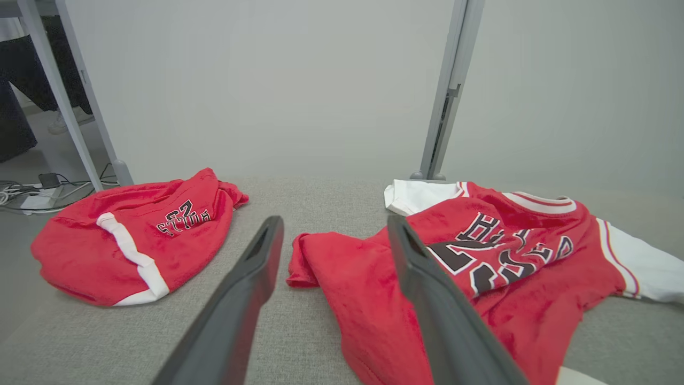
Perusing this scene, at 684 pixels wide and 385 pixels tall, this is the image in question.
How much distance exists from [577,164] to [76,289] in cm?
119.0

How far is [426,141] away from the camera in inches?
31.62

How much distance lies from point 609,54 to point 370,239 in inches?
35.17

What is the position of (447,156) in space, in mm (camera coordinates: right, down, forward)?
(328, -147, 820)

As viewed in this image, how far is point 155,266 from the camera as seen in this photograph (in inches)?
9.81

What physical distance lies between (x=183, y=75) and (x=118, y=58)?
0.177 m

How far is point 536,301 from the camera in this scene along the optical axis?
0.231 m

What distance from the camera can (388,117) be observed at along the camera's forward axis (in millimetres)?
765

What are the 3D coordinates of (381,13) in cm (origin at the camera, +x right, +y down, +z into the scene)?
(9.5, -46.7, 63.4)

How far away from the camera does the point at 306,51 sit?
2.223ft

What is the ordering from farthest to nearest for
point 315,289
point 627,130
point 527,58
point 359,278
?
point 627,130, point 527,58, point 315,289, point 359,278

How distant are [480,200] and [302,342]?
0.271 metres

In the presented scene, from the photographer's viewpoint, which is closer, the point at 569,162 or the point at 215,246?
the point at 215,246

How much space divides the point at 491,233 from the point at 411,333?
0.575 ft

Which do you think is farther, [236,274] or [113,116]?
[113,116]

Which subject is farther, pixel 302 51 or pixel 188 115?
pixel 188 115

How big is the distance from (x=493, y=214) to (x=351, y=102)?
540mm

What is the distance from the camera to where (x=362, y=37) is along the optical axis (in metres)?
0.660

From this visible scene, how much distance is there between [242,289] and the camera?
0.071 m

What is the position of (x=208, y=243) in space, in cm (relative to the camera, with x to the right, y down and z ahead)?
(-15.1, 4.5, 29.2)

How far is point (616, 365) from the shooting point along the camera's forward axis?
0.195 metres

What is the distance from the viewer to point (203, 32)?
2.144 ft

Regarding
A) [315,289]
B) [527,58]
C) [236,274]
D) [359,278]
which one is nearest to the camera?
[236,274]
